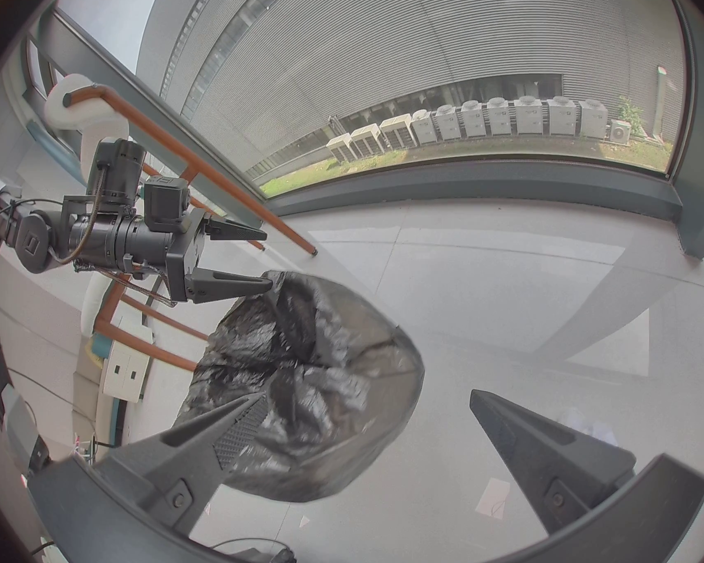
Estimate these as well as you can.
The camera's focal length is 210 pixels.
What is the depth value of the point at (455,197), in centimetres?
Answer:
Around 44.4 centimetres
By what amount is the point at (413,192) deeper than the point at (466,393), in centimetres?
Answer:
Around 21.7 centimetres
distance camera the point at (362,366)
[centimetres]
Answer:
Around 14.1 centimetres
